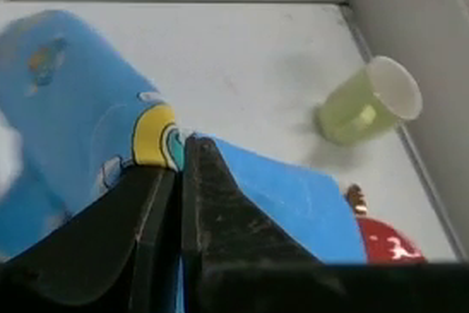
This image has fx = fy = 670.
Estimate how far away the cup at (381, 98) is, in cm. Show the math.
Actual size ~ 12.3 cm
Opposite edges: (331, 139), (409, 76)
Size in pixels = sqrt((409 - 331)**2 + (139 - 76)**2) = 100 px
Distance = focal length * actual size / size in pixels = 670 * 12.3 / 100 = 82.4 cm
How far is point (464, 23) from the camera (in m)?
0.918
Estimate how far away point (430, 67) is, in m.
0.962
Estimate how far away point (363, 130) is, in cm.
79.9
